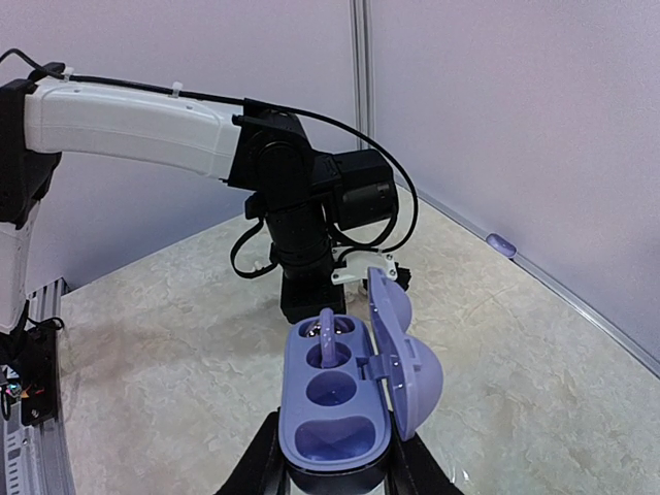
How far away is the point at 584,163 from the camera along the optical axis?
0.380 metres

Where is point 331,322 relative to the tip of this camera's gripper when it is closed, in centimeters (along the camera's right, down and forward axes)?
(-0.1, -3.0, 0.9)

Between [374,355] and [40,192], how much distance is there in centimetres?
36.4

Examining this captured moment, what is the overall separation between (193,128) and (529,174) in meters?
0.464

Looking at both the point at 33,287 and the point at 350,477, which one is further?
the point at 33,287

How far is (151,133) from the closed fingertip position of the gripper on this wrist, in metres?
0.238

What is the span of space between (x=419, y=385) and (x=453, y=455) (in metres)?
0.326

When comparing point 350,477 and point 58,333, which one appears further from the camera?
point 58,333

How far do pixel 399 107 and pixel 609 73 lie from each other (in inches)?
16.67

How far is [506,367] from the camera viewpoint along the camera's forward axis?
0.381m

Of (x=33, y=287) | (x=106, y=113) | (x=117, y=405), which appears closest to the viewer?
(x=106, y=113)

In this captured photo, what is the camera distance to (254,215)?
31.7 centimetres

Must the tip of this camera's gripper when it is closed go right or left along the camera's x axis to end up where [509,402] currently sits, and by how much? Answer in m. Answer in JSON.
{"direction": "right", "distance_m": 0.206}

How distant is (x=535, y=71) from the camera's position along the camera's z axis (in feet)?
1.258

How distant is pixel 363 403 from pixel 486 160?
550 mm

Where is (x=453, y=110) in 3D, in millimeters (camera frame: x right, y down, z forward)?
(208, -231, 548)

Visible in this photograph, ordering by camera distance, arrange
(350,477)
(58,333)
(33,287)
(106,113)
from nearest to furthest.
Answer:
(350,477), (106,113), (58,333), (33,287)

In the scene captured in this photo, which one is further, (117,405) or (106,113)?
(117,405)

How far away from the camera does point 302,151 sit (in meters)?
0.267

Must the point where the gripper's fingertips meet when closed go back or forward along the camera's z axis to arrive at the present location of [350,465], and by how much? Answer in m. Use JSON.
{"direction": "back", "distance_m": 0.029}

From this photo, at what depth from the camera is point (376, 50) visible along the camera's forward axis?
0.633m

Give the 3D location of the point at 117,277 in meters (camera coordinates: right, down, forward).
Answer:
(-0.388, 0.057, 0.555)

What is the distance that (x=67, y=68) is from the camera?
8.68 inches

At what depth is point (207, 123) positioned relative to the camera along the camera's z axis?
0.238 metres

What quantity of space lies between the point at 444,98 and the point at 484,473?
22.00 inches

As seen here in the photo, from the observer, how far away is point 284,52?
0.588 metres

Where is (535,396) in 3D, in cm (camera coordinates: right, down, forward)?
(24.3, 17.9, 34.4)
